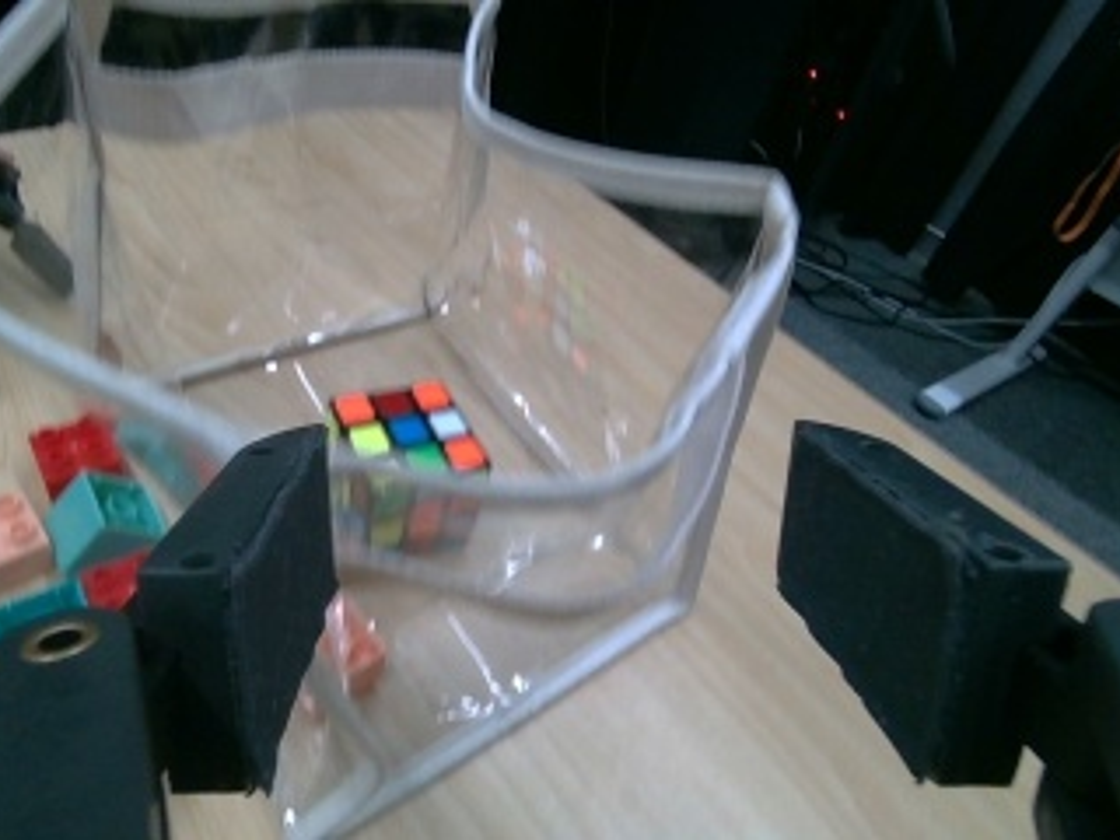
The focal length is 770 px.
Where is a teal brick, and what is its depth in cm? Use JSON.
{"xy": [103, 519], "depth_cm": 30.0}
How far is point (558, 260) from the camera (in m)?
0.56
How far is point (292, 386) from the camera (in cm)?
41.7
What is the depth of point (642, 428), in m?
0.44
